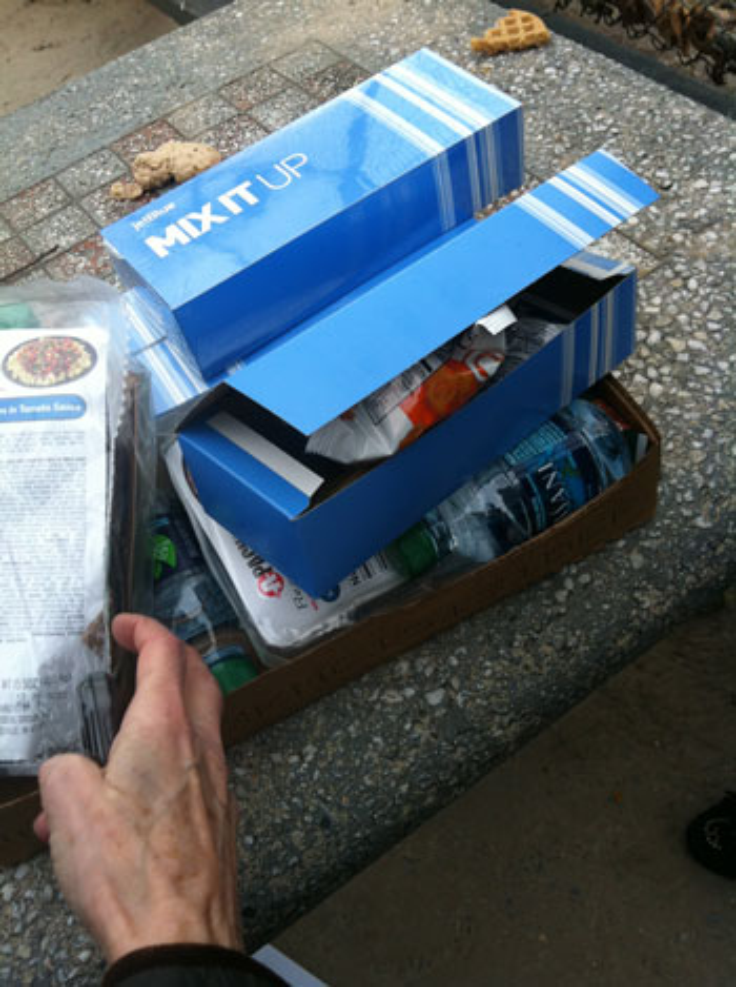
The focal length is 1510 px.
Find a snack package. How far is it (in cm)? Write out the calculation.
Position in the image: (276, 592)
Edges: (169, 474), (350, 623)
Apparent size = sqrt((350 - 169)**2 + (623 - 474)**2) = 234 px
Real size ~ 11.7 cm
Distance from the camera = focal length * real size / apparent size = 1510 * 11.7 / 234 = 75.5 cm
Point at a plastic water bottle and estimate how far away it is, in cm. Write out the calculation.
Position in the image: (520, 493)
Edges: (400, 567), (619, 428)
Apparent size = sqrt((619 - 400)**2 + (567 - 428)**2) = 259 px
Real size ~ 13.1 cm
Distance from the camera = focal length * real size / apparent size = 1510 * 13.1 / 259 = 76.4 cm
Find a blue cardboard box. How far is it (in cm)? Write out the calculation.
Position in the image: (385, 346)
Edges: (221, 522), (655, 194)
Apparent size = sqrt((655 - 221)**2 + (522 - 194)**2) = 544 px
Real size ~ 25.3 cm
Distance from the camera = focal length * real size / apparent size = 1510 * 25.3 / 544 = 70.2 cm
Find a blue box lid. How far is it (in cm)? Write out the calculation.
Position in the image: (438, 295)
Edges: (257, 400), (631, 173)
Apparent size = sqrt((631 - 257)**2 + (400 - 173)**2) = 437 px
Real size ~ 19.8 cm
Distance from the camera = focal length * real size / apparent size = 1510 * 19.8 / 437 = 68.4 cm
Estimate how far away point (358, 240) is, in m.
0.739
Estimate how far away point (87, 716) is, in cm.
69.7
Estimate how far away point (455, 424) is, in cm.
71.2
